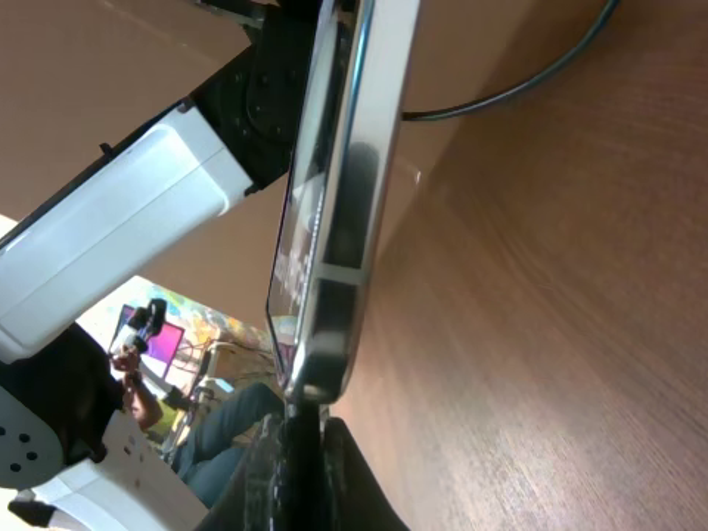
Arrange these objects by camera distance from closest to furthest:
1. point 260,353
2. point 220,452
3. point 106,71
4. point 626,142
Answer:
point 626,142 → point 106,71 → point 220,452 → point 260,353

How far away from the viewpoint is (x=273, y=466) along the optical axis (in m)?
0.071

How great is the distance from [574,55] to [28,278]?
23.03 inches

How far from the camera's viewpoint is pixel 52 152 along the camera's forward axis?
70.6 cm

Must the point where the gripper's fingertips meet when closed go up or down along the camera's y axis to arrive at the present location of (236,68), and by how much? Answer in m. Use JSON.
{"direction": "up", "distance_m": 0.127}

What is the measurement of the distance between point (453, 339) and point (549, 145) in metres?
0.236

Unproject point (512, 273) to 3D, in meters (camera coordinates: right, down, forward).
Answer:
(0.160, 0.008, 0.502)

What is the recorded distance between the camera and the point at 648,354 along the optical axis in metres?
0.335

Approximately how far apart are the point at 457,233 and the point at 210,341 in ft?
5.321

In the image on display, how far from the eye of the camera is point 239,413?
154.1 cm

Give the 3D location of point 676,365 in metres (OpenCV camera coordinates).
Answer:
(0.201, 0.062, 0.316)

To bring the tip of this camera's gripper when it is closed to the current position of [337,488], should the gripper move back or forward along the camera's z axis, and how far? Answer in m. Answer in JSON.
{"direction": "back", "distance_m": 0.030}

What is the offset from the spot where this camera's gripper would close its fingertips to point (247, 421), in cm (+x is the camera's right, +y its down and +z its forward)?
(-34.1, 47.1, 143.7)

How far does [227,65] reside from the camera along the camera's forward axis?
0.725 ft

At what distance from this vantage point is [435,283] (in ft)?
2.085

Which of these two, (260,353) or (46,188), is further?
(260,353)

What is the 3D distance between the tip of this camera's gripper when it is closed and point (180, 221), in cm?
18.3

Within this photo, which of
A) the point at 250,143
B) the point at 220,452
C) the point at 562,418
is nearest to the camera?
the point at 250,143

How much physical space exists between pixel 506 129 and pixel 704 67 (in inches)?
9.94

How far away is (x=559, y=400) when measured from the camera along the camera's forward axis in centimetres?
38.2

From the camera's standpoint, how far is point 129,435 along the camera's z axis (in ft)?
1.124

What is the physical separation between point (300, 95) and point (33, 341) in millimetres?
207

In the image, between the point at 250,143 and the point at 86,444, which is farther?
the point at 86,444

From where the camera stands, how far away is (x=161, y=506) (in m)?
0.342

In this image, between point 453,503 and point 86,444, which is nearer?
point 86,444

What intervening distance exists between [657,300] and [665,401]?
72 mm

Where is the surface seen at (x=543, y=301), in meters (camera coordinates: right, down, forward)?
(0.168, 0.032, 0.443)
